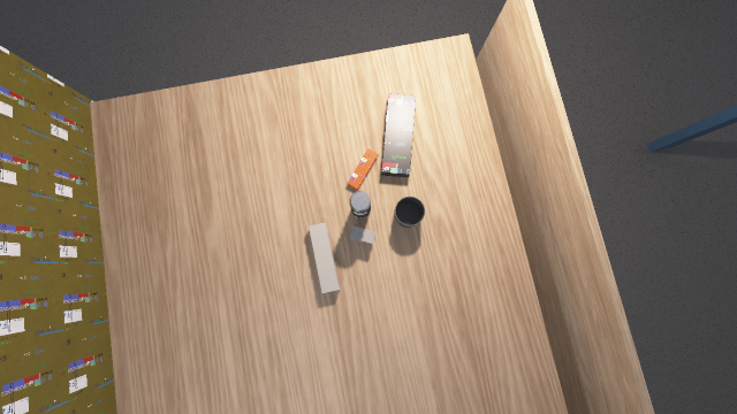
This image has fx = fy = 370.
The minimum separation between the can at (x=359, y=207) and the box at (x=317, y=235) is 7.7 centimeters.
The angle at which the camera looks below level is 81°.
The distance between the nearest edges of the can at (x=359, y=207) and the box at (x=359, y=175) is 2.8 centimeters.
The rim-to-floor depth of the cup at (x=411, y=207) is 7.1 centimeters.
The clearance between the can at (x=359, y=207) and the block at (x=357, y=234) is 2.8 centimeters.
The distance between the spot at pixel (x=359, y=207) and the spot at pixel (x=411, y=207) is 19.3 centimeters.
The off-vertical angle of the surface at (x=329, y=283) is 89°.
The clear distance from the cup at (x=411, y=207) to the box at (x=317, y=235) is 18.5 centimeters.
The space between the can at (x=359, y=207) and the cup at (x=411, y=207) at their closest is 6.3 centimeters.
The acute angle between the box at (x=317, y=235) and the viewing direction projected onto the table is 13°.
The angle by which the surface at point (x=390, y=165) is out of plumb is 90°.
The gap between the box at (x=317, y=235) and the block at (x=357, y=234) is 5.6 centimeters.
